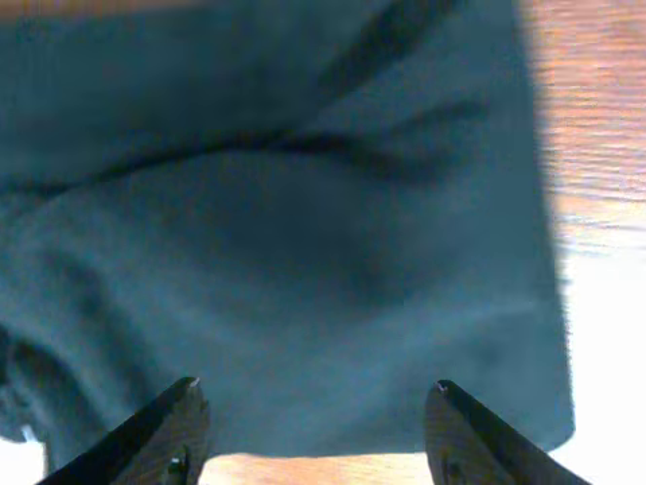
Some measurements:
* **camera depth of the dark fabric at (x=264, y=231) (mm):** 146
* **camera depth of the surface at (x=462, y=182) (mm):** 136
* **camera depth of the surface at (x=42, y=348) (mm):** 163
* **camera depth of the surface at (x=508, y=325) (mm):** 145
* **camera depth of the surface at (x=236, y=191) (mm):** 145
